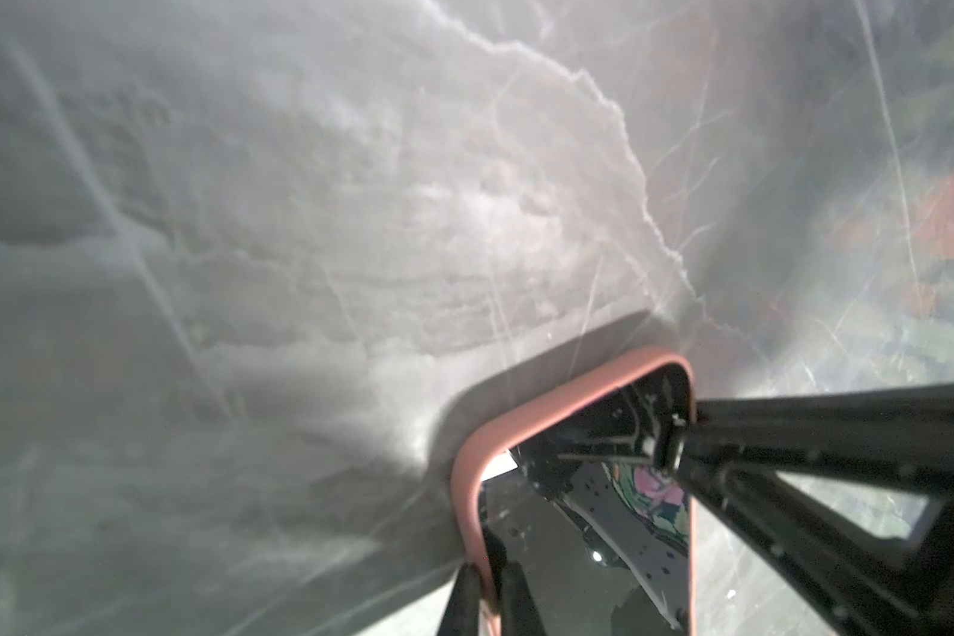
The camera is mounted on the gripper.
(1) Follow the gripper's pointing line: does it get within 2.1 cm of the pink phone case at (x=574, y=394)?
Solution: No
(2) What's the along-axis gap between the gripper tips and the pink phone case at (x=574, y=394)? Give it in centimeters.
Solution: Approx. 2.5 cm
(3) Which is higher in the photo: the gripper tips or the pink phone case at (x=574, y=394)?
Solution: The pink phone case at (x=574, y=394)
